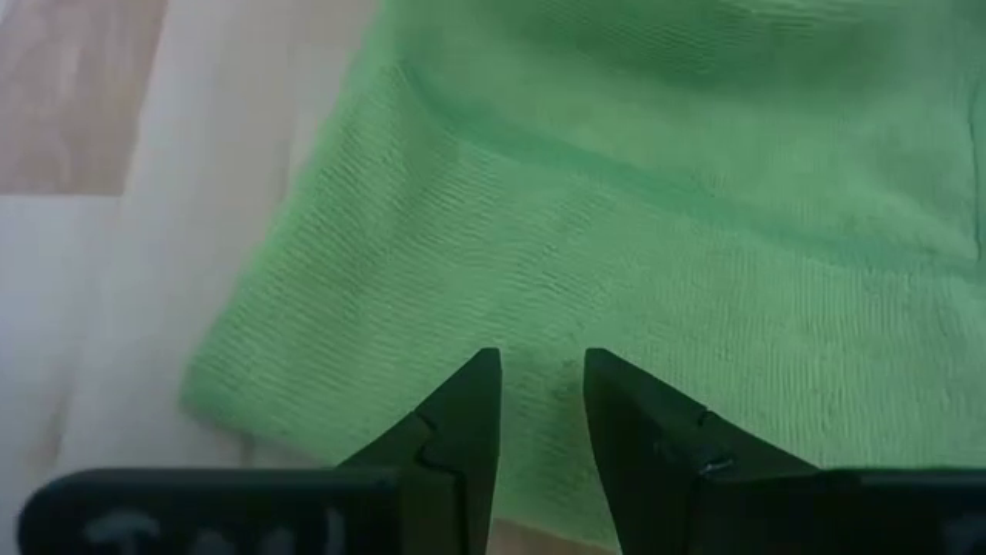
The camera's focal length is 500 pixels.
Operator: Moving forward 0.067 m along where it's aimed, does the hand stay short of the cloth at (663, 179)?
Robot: No.
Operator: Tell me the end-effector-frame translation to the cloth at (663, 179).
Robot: It's 0.035 m right, 0.034 m up and 0.042 m forward.
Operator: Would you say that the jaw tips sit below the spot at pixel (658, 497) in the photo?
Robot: No.
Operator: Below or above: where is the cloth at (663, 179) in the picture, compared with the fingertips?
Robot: In the picture, the cloth at (663, 179) is above the fingertips.
